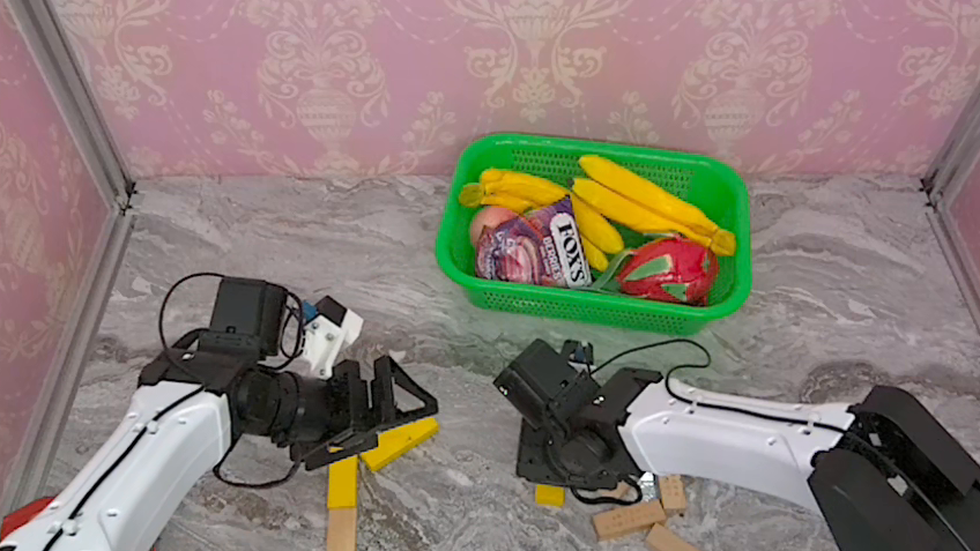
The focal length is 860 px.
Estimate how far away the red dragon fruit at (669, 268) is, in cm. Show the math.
Edge pixels: (621, 262), (717, 274)
Actual span ≈ 11.4 cm
Span in the image = sqrt((717 - 621)^2 + (274 - 262)^2) = 97 px
Depth = focal length * actual span / span in the image = 860 * 11.4 / 97 = 101.1 cm
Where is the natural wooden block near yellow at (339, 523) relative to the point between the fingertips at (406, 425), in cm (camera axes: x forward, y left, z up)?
6.8, 7.7, -11.6
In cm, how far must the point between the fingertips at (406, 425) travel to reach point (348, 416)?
10.8
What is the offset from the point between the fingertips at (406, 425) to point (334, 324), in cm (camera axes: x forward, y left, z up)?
-2.6, 6.6, 10.1
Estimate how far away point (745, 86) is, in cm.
113.1
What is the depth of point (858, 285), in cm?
111.9
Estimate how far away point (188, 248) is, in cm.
115.7
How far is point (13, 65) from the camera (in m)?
1.009
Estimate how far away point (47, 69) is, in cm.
106.6
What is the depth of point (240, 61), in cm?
110.9
